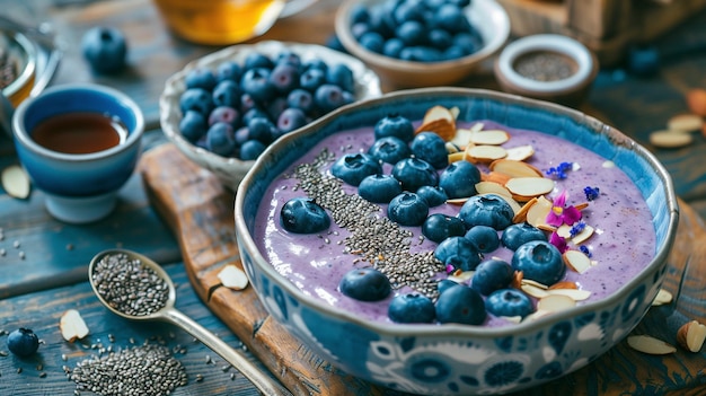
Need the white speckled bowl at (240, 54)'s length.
96 millimeters
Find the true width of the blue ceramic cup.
56 millimeters
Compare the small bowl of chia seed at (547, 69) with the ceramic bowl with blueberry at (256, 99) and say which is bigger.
the ceramic bowl with blueberry
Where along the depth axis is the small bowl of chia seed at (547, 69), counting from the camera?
684 millimeters
